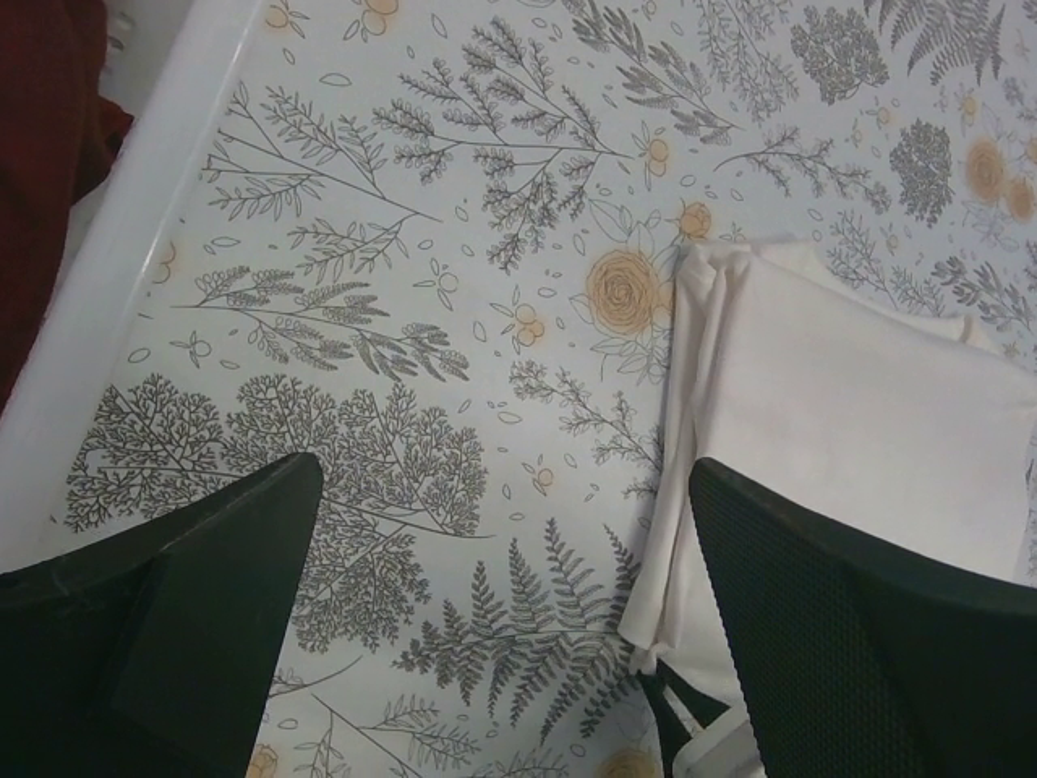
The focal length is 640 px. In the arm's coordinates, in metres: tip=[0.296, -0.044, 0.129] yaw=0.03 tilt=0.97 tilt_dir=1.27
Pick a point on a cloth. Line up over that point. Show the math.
Cloth: at (62, 133)
Spot straight below the gripper: (382, 443)
Gap right in the picture ~ -0.097 m
Gap up in the picture ~ 0.085 m
Picture right, in the arm's axes = (cos(yaw), sin(yaw)) = (cos(0.03), sin(0.03)) = (1.000, 0.030)
Picture up, in the arm's axes = (-sin(yaw), cos(yaw)) = (-0.030, 1.000)
Move = gap right * picture right + gap up * picture up = -0.097 * (1.000, 0.030) + 0.085 * (-0.030, 1.000) = (-0.100, 0.082) m
Target = tip + move = (0.296, -0.044) + (-0.100, 0.082) = (0.196, 0.038) m
Distance to move = sqrt((-0.100)**2 + 0.082**2) = 0.129 m
Lined up to begin with (within 0.02 m)? 0.129 >= 0.02, so no
